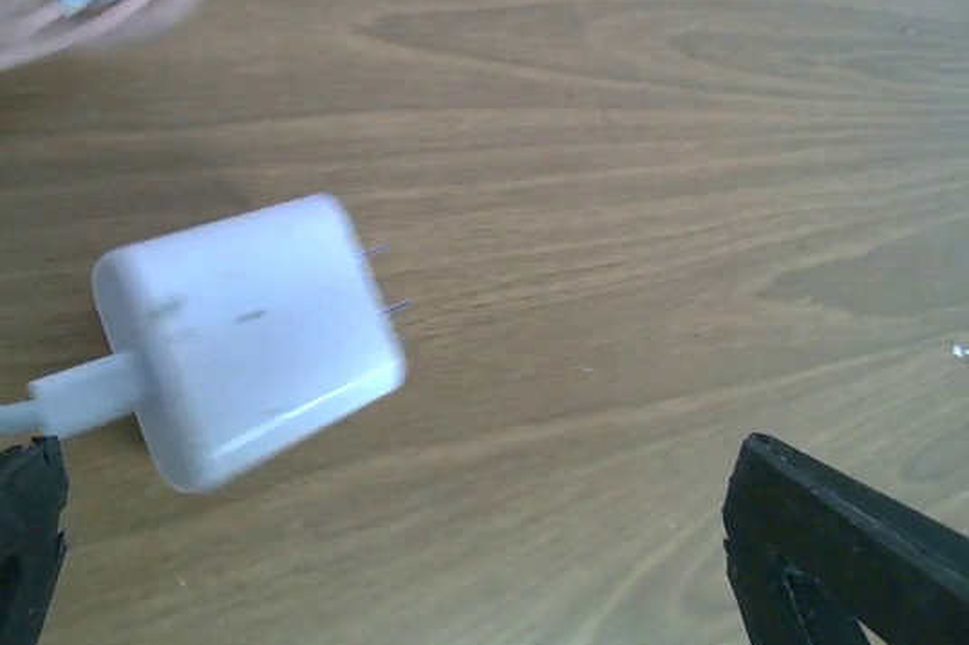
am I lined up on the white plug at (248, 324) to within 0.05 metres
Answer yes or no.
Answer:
yes
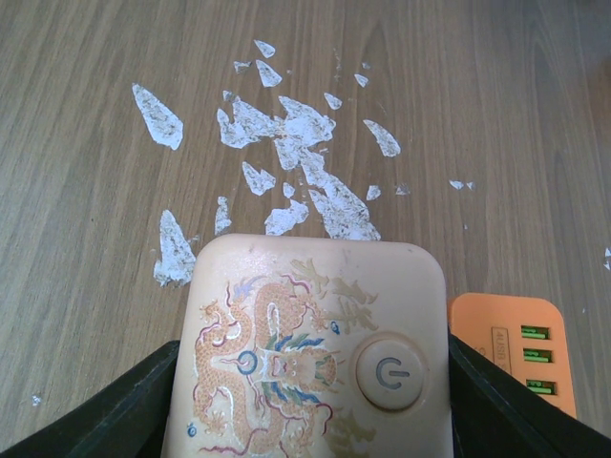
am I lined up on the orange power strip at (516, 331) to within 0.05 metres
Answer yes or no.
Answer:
no
